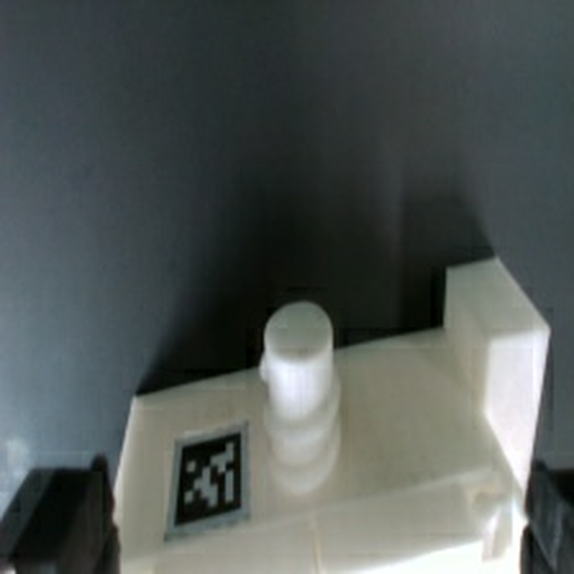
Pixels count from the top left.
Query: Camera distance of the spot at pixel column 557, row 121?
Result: 14.4 centimetres, roughly.
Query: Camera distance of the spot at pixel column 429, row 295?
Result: 15.7 centimetres, roughly.
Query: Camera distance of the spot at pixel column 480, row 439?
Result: 12.7 centimetres, roughly.
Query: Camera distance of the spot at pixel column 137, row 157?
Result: 12.9 centimetres, roughly.
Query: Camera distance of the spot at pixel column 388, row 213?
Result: 14.6 centimetres, roughly.
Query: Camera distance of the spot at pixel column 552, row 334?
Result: 17.0 centimetres, roughly.
